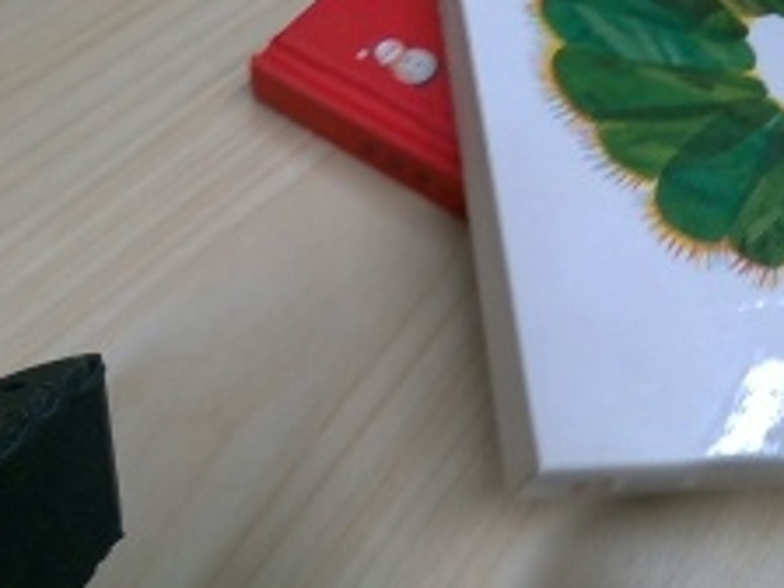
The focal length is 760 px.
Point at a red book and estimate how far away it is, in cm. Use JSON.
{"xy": [351, 71], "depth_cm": 15.6}
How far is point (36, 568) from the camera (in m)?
0.068
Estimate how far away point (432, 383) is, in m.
0.138
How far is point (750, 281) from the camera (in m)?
0.127
